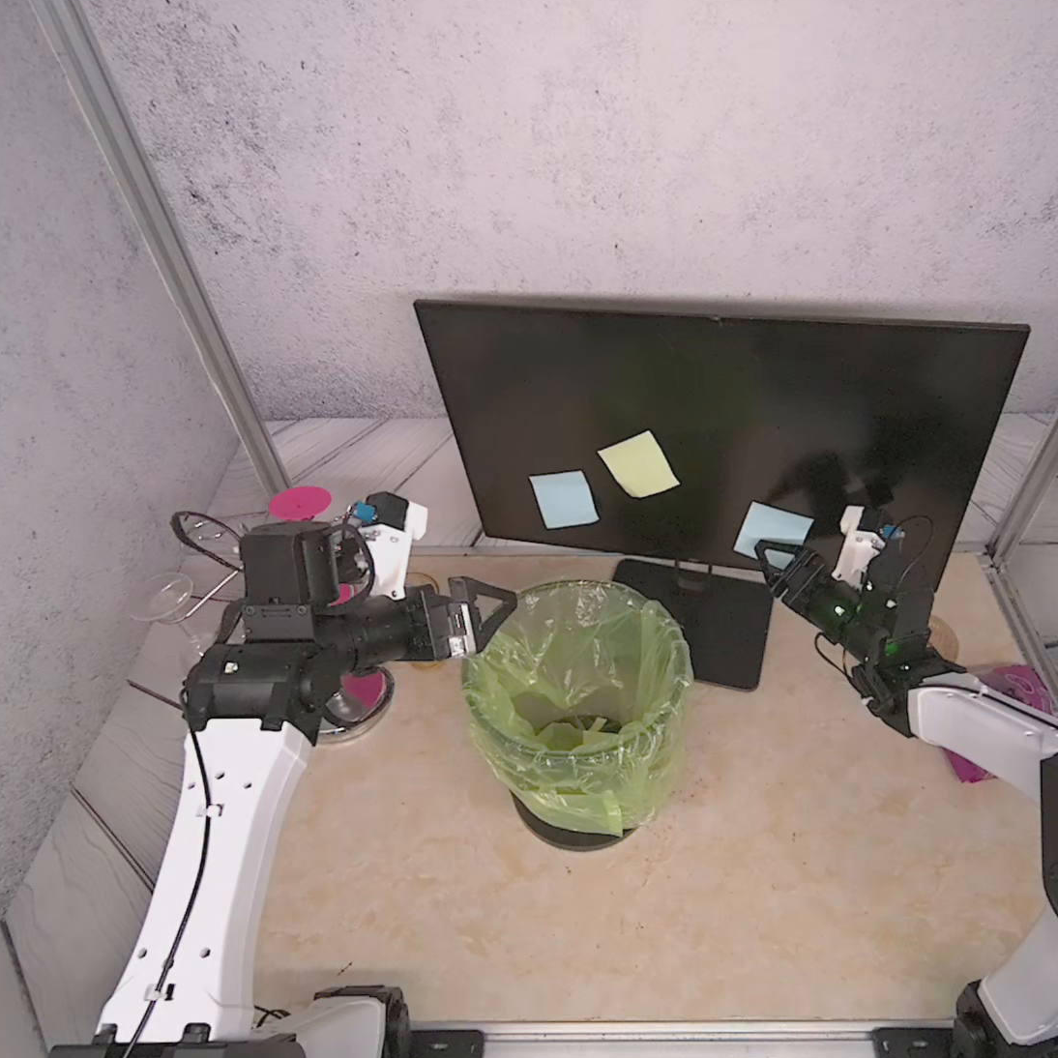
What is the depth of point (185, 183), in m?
0.837
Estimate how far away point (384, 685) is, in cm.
103.7
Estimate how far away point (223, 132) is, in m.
0.801
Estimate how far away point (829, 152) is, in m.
0.817
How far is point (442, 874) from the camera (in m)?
0.885
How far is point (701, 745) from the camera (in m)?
0.997
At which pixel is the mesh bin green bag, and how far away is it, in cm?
(576, 689), 89.2 cm
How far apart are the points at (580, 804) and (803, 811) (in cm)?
36.5
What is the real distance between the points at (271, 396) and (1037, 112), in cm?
101.1
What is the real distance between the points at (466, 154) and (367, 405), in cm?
37.7
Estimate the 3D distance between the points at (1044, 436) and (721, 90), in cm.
68.6
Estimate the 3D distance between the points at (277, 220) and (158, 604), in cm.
47.4
